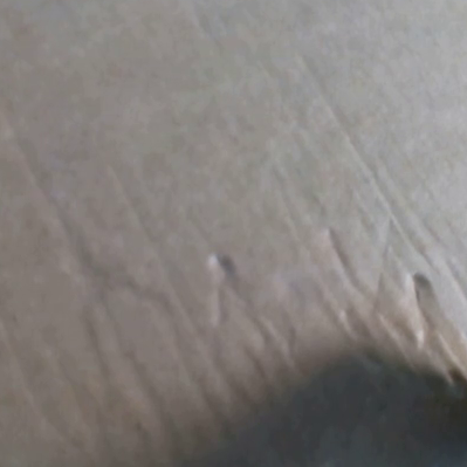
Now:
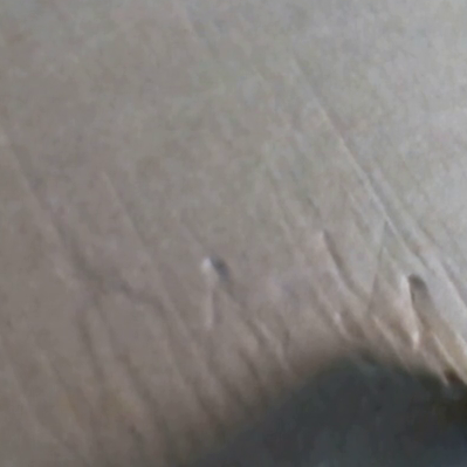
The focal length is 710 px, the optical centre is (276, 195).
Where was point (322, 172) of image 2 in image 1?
[328, 170]
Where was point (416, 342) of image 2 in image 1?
[420, 341]
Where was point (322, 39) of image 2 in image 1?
[328, 36]
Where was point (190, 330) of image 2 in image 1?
[196, 327]
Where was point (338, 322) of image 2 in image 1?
[344, 320]
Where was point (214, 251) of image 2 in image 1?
[220, 247]
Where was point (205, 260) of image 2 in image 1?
[211, 257]
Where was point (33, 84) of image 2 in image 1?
[39, 78]
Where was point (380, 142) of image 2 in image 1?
[386, 140]
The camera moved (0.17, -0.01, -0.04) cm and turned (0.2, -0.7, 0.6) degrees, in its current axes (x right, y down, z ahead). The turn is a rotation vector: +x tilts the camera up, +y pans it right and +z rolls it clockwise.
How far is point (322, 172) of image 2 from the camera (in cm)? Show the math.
In image 1: (328, 170)
Lens distortion: small
Without the rotation = (328, 170) rotated by (-0.2, 0.7, -0.6) degrees = (336, 172)
Parallax in x = 336 - 322 = 14 px
Pixels from centre = 336 - 276 = 60 px
Depth = (focal length * move right - pixels from centre * move ahead) / parallax = (710 * 0.17 - 60 * (-0.04)) / 14 = (120.7 - (-2.4)) / 14 = 123.1 / 14 = 8.8 cm
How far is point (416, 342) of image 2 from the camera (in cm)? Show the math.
In image 1: (420, 341)
Lens distortion: small
Without the rotation = (420, 341) rotated by (-0.2, 0.7, -0.6) degrees = (431, 342)
Parallax in x = 431 - 416 = 15 px
Pixels from centre = 431 - 276 = 155 px
Depth = (focal length * move right - pixels from centre * move ahead) / parallax = (710 * 0.17 - 155 * (-0.04)) / 15 = (120.7 - (-6.2)) / 15 = 126.9 / 15 = 8.5 cm
